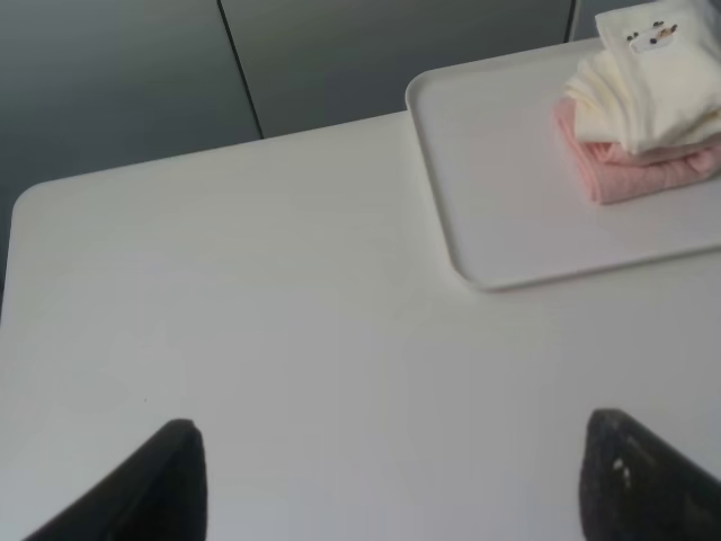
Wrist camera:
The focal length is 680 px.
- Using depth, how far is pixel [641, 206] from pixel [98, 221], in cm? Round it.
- 50 centimetres
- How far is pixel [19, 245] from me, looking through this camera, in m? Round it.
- 0.66 metres
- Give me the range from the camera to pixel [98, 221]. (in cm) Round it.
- 66 centimetres
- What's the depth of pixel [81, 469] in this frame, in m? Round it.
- 0.54 metres
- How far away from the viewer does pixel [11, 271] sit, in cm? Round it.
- 64 centimetres
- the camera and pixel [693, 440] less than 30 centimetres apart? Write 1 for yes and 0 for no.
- 0
